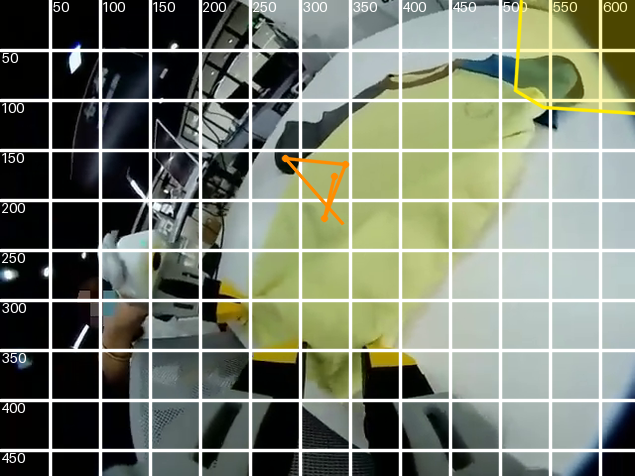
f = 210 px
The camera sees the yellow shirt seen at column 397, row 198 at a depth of 15.8 centimeters.
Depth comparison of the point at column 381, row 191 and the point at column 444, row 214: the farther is the point at column 381, row 191.
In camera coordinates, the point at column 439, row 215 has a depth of 12.6 centimeters.
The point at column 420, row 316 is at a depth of 11.1 centimeters.
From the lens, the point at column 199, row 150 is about 499.1 centimeters away.
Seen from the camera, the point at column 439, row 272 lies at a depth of 11.2 centimeters.
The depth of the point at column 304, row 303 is 17.2 centimeters.
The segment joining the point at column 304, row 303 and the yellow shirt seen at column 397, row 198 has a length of 11.6 centimeters.
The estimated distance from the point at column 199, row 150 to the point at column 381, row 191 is 693.0 centimeters.
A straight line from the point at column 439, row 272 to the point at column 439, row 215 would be 4.0 centimeters long.
